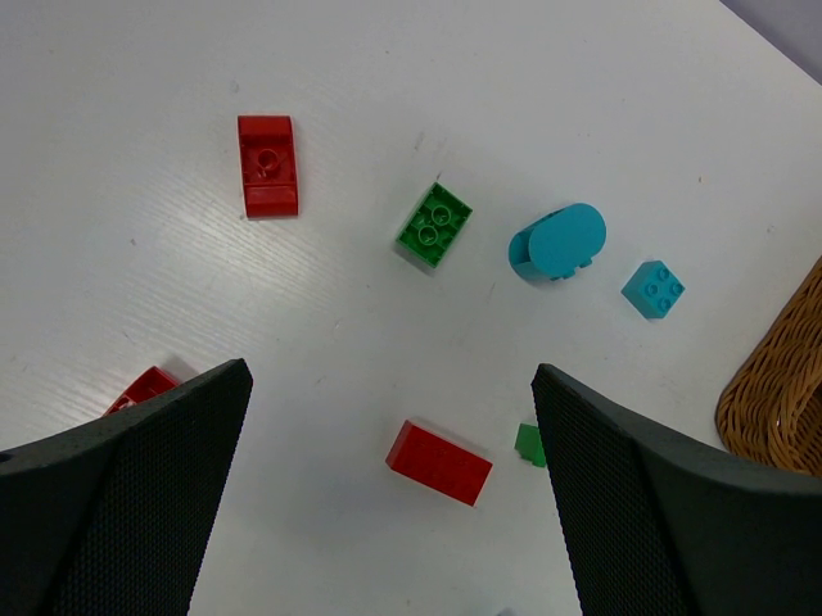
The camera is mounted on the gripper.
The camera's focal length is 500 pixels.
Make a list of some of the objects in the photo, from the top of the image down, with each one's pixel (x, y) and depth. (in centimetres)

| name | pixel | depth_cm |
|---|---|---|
| red toy block | [266, 144] | 30.3 |
| green toy block | [430, 231] | 32.7 |
| blue toy block | [568, 239] | 33.4 |
| blue toy block | [654, 289] | 36.7 |
| brown wicker basket | [769, 413] | 35.3 |
| red toy block | [418, 453] | 32.2 |

